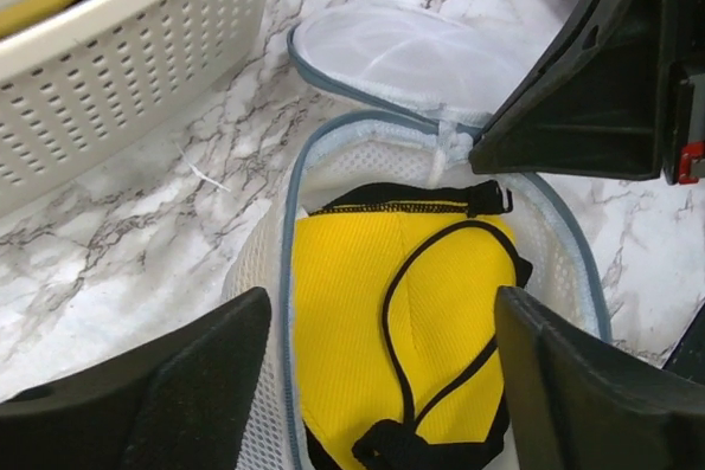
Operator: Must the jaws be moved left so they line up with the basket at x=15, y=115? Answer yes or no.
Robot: Yes.
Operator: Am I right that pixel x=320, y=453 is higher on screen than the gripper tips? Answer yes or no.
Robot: No.
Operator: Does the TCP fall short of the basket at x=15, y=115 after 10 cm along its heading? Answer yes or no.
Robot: No.
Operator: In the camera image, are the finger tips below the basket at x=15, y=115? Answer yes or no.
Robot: Yes.
